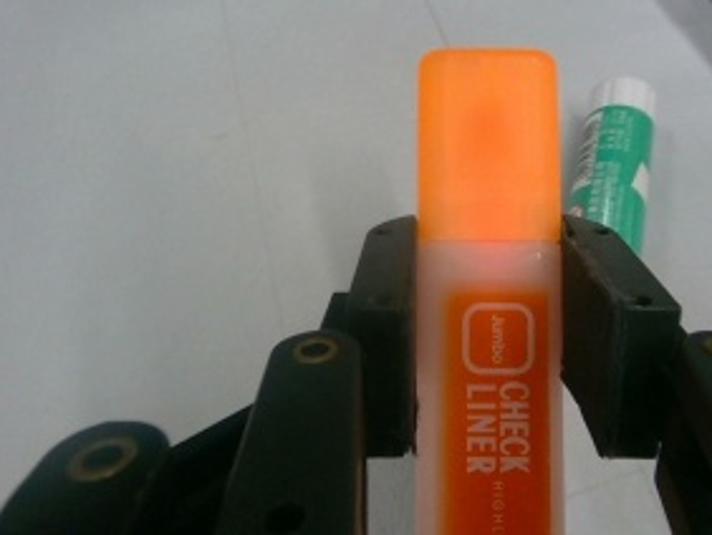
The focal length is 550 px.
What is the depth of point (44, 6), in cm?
25.5
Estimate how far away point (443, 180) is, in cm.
8.5
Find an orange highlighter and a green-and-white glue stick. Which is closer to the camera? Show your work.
Orange highlighter: pixel (488, 190), depth ≈ 8.5 cm
Green-and-white glue stick: pixel (607, 195), depth ≈ 17.4 cm
Depths: 8.5 < 17.4
Closer: orange highlighter
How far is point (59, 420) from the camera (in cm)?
16.6
